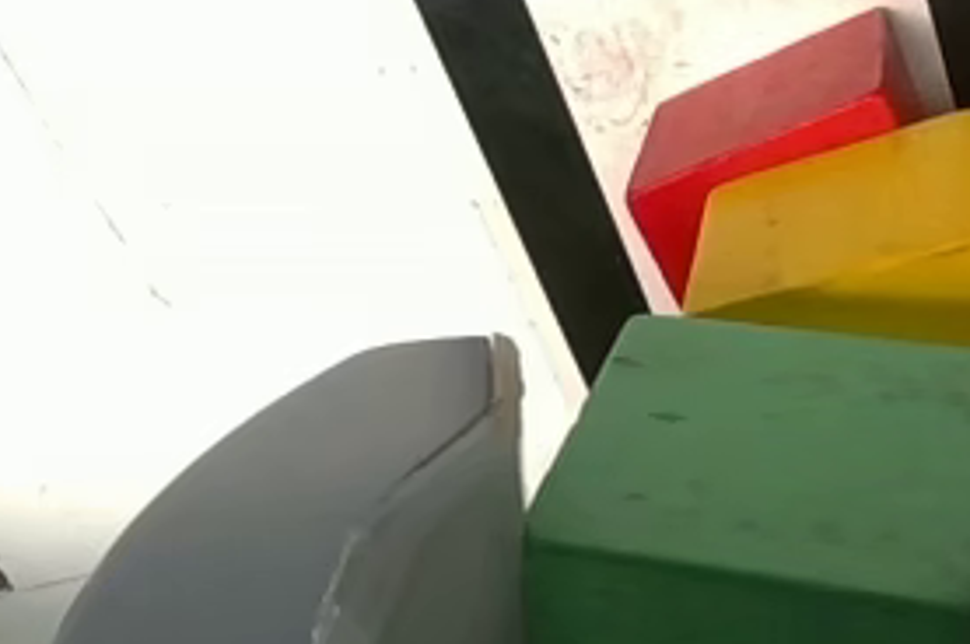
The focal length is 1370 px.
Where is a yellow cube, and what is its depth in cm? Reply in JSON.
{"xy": [873, 236], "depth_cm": 16.6}
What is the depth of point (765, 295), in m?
0.165
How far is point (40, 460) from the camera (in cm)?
31.1
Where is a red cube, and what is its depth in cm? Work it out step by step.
Location: (828, 92)
Opposite edges: (637, 227), (890, 34)
Size in the image = sqrt((890 - 637)**2 + (227 - 34)**2) = 318 px
Real size ~ 4.8 cm
Depth = focal length * real size / size in the image = 1370 * 4.8 / 318 = 20.7 cm
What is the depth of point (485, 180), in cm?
24.9
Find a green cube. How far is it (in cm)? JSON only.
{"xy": [758, 523], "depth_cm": 11.5}
